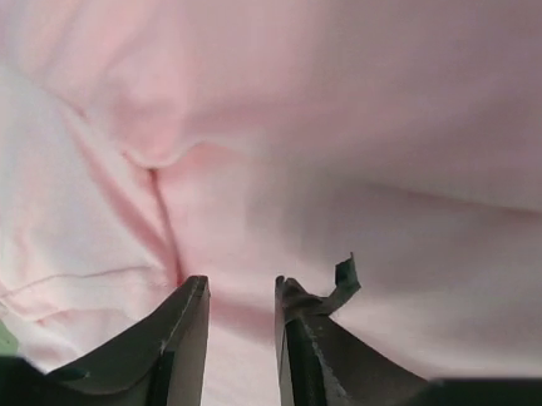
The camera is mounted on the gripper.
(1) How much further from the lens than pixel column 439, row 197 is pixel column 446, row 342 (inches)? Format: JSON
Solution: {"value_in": 0.9}
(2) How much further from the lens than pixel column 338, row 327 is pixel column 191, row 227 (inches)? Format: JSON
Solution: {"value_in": 3.1}
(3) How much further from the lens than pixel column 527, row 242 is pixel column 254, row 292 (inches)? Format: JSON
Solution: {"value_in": 2.5}
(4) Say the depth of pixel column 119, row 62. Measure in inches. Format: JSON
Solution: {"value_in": 6.3}
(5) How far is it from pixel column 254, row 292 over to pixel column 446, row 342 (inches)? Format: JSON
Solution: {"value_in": 2.7}
